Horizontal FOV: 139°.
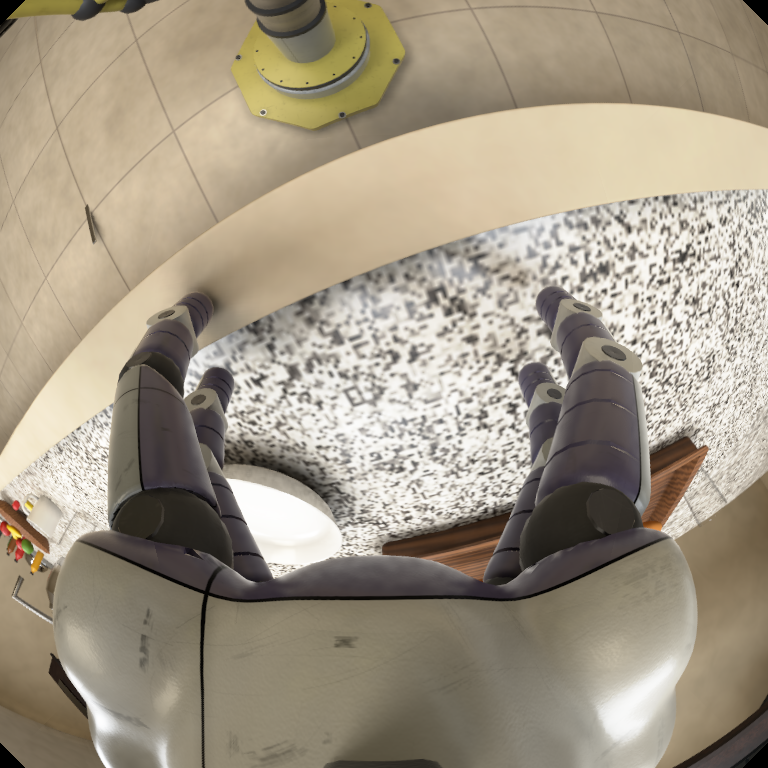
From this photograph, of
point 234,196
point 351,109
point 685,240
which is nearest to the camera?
point 685,240

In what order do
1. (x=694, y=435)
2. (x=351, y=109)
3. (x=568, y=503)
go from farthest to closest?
(x=351, y=109), (x=694, y=435), (x=568, y=503)

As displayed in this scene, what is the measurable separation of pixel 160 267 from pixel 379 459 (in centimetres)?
26.3

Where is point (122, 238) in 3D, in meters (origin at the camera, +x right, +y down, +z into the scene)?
(-1.168, -0.650, 0.967)

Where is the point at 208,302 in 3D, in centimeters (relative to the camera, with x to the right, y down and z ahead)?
(-11.1, -5.2, 17.5)

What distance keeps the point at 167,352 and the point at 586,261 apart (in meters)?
0.28

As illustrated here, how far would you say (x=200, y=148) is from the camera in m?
0.81

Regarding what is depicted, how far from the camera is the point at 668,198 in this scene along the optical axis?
0.517ft

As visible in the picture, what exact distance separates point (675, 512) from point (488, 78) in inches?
57.52

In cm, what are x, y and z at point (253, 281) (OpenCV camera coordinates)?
(-8.2, -6.4, 18.0)

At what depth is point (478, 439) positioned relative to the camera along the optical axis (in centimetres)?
30.6

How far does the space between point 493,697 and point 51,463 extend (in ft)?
2.49

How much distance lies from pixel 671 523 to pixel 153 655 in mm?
1043

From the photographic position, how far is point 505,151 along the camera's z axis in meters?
0.14

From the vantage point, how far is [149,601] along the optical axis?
30 millimetres

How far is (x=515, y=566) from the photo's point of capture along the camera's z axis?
0.311 ft

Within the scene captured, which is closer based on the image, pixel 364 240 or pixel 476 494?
pixel 364 240

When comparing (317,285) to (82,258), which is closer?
(317,285)

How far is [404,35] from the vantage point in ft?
1.99

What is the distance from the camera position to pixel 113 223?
36.12 inches

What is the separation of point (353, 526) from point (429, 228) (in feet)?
1.23

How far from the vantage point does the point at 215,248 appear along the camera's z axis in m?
0.17

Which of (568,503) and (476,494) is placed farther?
(476,494)
